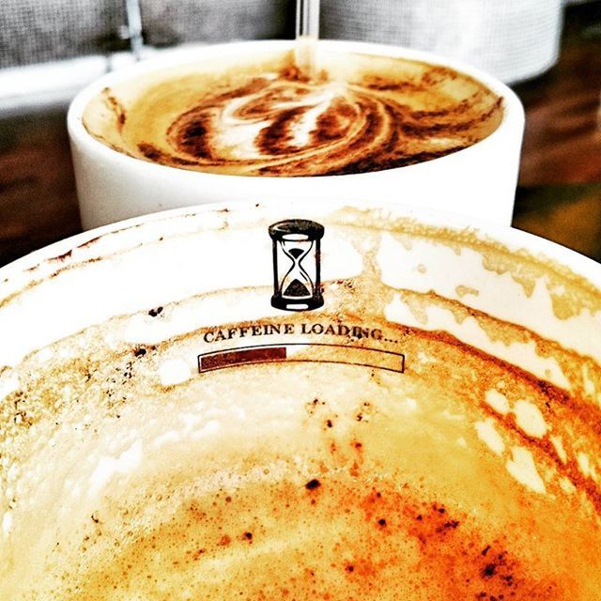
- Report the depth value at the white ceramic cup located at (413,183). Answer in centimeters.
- I'd estimate 22.8 cm.
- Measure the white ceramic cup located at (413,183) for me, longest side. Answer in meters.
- Approximately 0.087 m.
